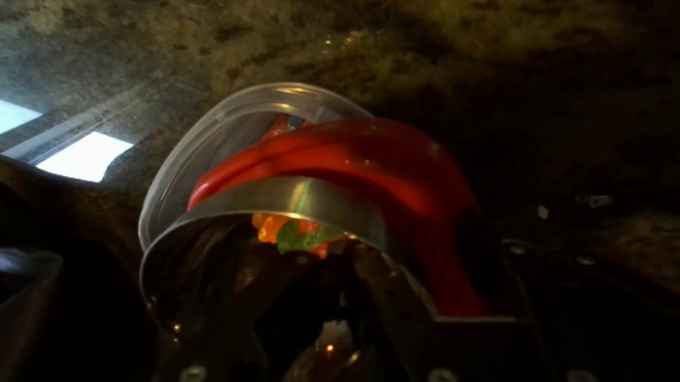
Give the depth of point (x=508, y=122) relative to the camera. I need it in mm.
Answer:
~257 millimeters.
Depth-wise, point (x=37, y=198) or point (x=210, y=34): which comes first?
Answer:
Point (x=210, y=34).
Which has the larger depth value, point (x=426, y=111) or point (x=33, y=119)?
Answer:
Point (x=33, y=119).
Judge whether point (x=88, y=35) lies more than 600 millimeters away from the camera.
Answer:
No.
